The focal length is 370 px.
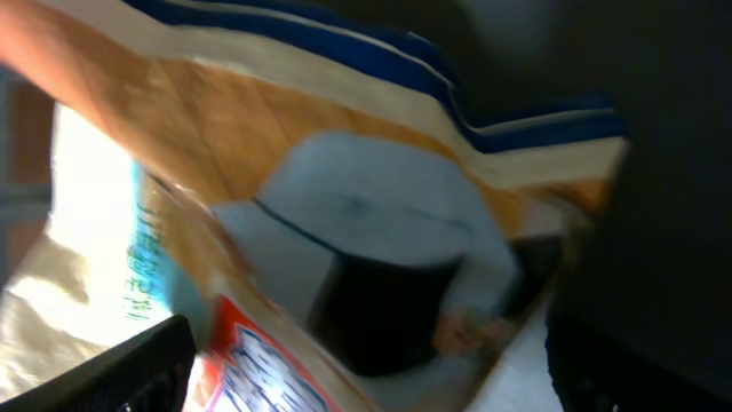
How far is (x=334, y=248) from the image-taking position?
6.2 centimetres

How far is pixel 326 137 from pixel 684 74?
77 mm

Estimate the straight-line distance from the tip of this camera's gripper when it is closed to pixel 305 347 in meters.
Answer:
0.028

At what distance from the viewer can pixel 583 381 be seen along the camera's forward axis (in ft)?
0.258

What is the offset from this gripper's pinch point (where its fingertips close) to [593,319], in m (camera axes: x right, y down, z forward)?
(0.059, -0.004, 0.000)

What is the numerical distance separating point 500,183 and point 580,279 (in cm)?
4.4

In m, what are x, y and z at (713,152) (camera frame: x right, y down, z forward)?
(0.073, -0.012, 0.078)

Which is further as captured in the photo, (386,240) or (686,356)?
(686,356)

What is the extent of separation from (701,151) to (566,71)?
33 millimetres

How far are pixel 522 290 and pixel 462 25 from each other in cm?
6.6

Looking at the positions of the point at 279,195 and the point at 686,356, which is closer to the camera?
the point at 279,195

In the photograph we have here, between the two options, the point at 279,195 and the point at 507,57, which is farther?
the point at 507,57

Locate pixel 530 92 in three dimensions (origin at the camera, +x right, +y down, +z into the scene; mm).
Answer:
(39, -28, 90)

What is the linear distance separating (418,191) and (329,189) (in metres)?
0.015

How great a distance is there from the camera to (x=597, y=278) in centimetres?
9.3

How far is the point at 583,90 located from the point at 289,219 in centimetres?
7.4

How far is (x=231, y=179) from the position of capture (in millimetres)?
63

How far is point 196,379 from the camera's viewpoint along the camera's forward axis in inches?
3.87

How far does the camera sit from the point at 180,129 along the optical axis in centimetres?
6.3

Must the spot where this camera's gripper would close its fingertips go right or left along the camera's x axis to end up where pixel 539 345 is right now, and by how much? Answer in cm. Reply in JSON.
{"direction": "right", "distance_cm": 4.6}

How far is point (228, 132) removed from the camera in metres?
0.062

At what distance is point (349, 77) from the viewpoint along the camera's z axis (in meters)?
0.064

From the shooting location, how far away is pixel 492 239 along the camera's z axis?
6.6 centimetres

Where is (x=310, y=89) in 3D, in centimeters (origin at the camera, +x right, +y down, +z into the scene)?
(-1.0, -1.9, 6.1)
